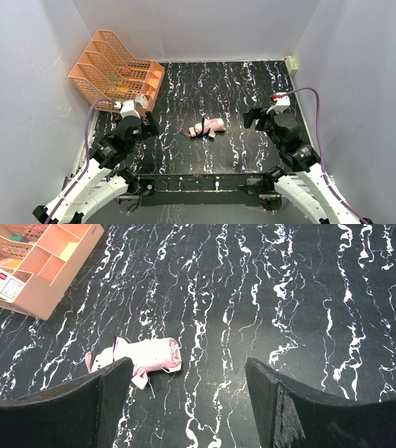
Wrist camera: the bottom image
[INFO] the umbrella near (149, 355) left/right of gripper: Left
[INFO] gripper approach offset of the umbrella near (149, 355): 13.2 cm
